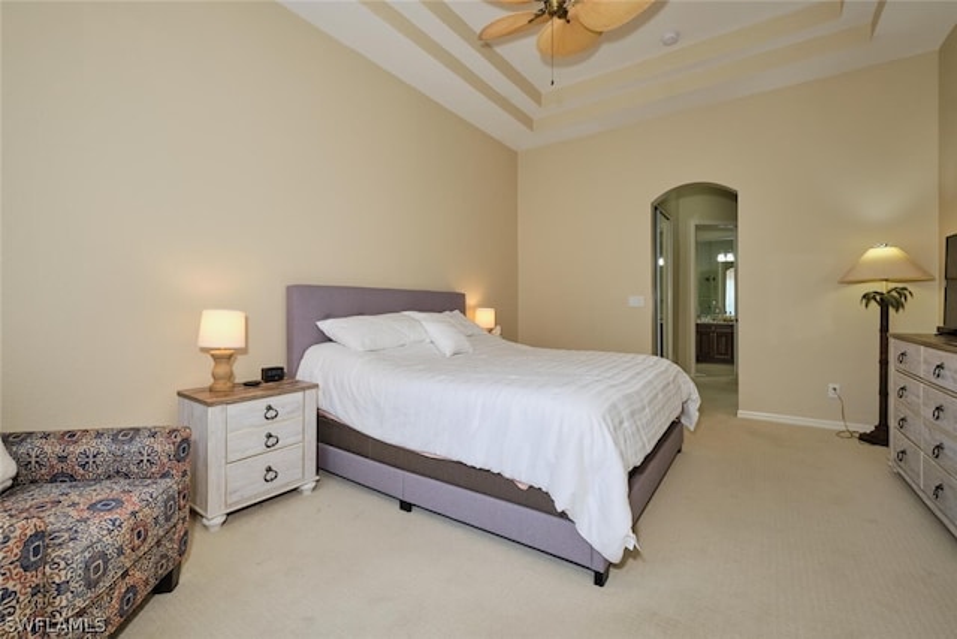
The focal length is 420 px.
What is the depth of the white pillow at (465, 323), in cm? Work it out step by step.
Edges: (442, 313), (487, 333)
Physical size ≈ 43.7 cm
Size in pixels = √((487 − 442)² + (333 − 313)²) = 49 px
Distance = focal length × physical size ÷ size in pixels = 420 × 43.7 ÷ 49 = 374.6 cm
